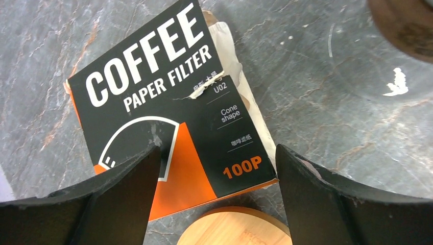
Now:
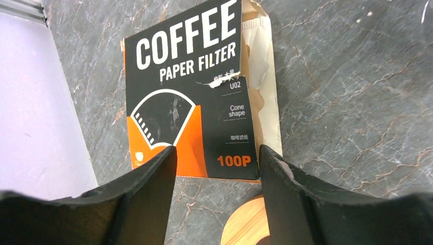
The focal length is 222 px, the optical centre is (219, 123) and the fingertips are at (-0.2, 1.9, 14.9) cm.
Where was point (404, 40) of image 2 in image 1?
[319, 61]
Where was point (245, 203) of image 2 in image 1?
[198, 220]
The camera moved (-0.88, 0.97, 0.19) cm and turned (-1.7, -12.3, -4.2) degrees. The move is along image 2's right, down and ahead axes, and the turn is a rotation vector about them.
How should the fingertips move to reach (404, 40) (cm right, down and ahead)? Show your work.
In image 1: (319, 61)
Lens distortion: small
Corrected for the turn = (319, 61) rotated by (1.7, 12.3, 4.2) degrees = (390, 55)
Disparity in y = 55 − 40 = 15 px
Pixels from centre = 55 − 123 = -68 px
Depth = (focal length × move down − pixels from centre × move ahead) ÷ disparity = (222 × 0.97 − (-68) × 0.19) ÷ 15 = (215.34 − (-12.92)) ÷ 15 = 228.26 ÷ 15 = 15.2 cm
Right of the camera = (x − centre x) × depth ÷ focal length = (404 − 219) × 15.2 ÷ 222 = 12.7 cm
Down from the camera = (y − centre y) × depth ÷ focal length = (40 − 123) × 15.2 ÷ 222 = -5.7 cm
From the fingertips = (right, down, depth) − fingertips = (12.7, -5.7, 15.2) − (-0.2, 1.9, 14.9) = (12.9, -7.6, 0.3) cm
Between the fingers? no
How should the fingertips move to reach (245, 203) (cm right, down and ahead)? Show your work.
In image 1: (198, 220)
Lens distortion: small
Corrected for the turn = (198, 220) rotated by (1.7, 12.3, 4.2) degrees = (239, 212)
Disparity in y = 212 − 203 = 9 px, too small to triangulate
Depth ≈ 18.2 cm
Right of the camera = (x − centre x) × depth ÷ focal length = (245 − 219) × 18.2 ÷ 222 = 2.1 cm
Down from the camera = (y − centre y) × depth ÷ focal length = (203 − 123) × 18.2 ÷ 222 = 6.6 cm
From the fingertips = (right, down, depth) − fingertips = (2.1, 6.6, 18.2) − (-0.2, 1.9, 14.9) = (2.3, 4.7, 3.3) cm
Between the fingers? no
